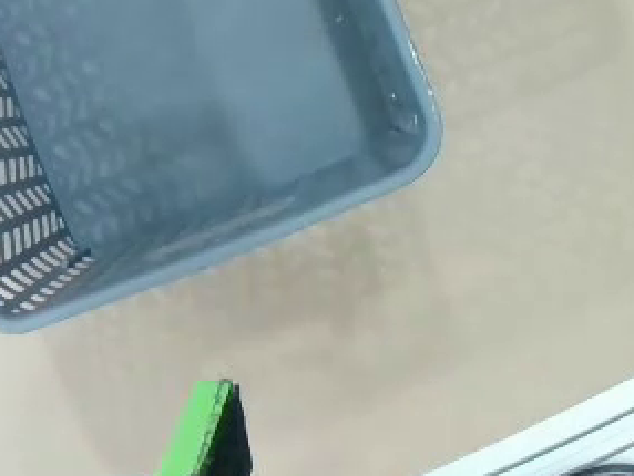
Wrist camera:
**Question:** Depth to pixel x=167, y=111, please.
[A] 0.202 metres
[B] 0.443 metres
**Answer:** [B] 0.443 metres

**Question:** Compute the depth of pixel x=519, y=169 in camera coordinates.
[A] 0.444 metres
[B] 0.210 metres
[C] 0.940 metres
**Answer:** [A] 0.444 metres

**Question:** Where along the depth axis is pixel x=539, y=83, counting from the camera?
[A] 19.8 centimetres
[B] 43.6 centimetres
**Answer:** [B] 43.6 centimetres

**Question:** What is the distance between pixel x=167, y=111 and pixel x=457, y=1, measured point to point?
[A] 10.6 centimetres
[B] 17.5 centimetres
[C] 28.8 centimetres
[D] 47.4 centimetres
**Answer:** [B] 17.5 centimetres

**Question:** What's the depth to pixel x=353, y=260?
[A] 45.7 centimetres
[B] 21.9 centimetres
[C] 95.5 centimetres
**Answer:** [A] 45.7 centimetres

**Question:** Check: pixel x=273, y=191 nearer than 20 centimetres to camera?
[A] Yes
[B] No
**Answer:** [B] No

